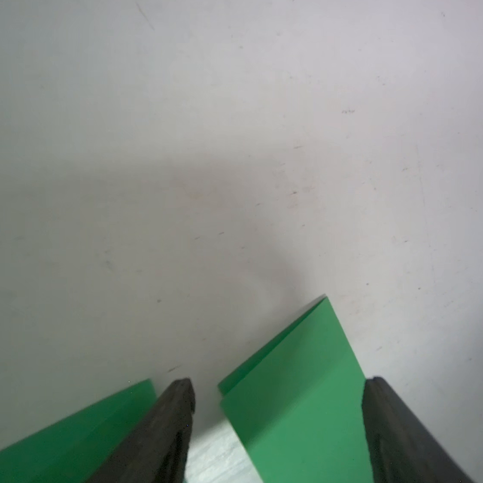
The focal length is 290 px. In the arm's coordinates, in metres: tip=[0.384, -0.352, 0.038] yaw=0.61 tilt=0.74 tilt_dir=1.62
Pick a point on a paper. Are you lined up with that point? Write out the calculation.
Paper: pixel (293, 393)
Spot straight below the gripper: (255, 369)
Error right in the image ≈ 0.017 m
Error up in the image ≈ -0.012 m
Image right, in the arm's axes = (cos(yaw), sin(yaw)) = (cos(0.61), sin(0.61)) = (0.820, 0.573)
Image up, in the arm's axes = (-sin(yaw), cos(yaw)) = (-0.573, 0.820)
Move = error right × image right + error up × image up = 0.017 × (0.820, 0.573) + (-0.012) × (-0.573, 0.820) = (0.021, 0.000) m
Goal = tip + move = (0.384, -0.352) + (0.021, 0.000) = (0.405, -0.352) m
Distance to move = √(0.021² + 0.000²) = 0.021 m
Lined up (within 0.02 m)? 0.021 ≥ 0.02, so no
